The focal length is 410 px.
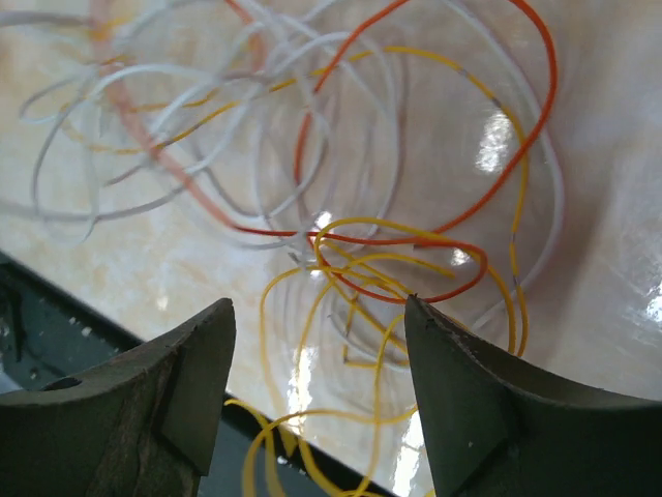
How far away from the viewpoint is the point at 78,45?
233mm

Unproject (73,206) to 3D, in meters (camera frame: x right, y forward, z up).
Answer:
(-0.176, 0.275, 0.031)

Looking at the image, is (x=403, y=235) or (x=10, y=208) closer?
(x=403, y=235)

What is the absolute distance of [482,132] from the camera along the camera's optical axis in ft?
0.44

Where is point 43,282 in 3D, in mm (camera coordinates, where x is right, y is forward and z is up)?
(-233, 326, -24)

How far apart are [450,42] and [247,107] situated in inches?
3.55

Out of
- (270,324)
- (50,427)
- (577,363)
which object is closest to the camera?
(50,427)

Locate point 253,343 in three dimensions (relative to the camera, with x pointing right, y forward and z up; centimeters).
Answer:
(-4.0, 21.3, -4.8)

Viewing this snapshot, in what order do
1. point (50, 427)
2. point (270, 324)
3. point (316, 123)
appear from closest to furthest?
point (50, 427), point (316, 123), point (270, 324)

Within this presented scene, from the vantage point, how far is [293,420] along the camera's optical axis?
21.1 cm

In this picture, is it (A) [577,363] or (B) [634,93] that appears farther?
(A) [577,363]

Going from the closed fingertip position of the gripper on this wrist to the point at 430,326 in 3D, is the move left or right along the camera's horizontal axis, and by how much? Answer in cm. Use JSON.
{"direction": "right", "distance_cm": 3.2}

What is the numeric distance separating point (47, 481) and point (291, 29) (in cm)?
16.2

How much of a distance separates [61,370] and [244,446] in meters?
0.20

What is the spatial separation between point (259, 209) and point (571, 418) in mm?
159

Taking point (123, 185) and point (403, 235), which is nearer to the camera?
point (403, 235)

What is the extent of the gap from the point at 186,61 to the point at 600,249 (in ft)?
0.62

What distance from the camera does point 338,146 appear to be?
0.531 ft

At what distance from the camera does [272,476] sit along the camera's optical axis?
0.23m

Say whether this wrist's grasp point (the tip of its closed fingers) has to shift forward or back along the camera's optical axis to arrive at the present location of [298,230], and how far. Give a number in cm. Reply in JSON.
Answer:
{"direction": "forward", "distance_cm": 3.3}

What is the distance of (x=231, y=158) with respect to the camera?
192 mm

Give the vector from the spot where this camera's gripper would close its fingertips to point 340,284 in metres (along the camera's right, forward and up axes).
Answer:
(0.008, 0.027, 0.006)

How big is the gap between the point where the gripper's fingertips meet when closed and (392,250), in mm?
37

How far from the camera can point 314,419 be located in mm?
203

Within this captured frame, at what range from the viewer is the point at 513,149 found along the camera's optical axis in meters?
0.13

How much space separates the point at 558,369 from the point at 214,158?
0.560 feet

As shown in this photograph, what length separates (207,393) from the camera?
0.366 feet
